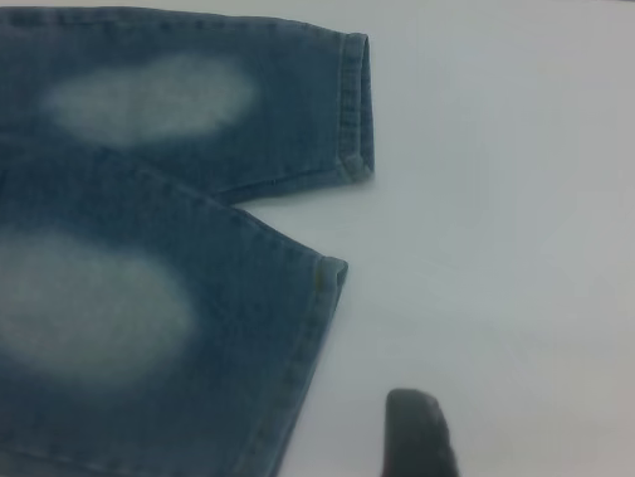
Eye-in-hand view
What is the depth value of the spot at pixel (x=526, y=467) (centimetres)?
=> ~45.1 centimetres
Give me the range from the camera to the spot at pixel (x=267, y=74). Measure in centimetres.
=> ~62.1 centimetres
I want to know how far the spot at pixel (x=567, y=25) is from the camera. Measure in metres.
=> ~0.696 metres
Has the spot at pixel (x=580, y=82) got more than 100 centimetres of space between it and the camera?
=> no
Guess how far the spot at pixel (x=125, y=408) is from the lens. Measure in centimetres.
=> ~44.5 centimetres
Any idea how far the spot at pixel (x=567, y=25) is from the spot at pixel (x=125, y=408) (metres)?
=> ~0.508 metres
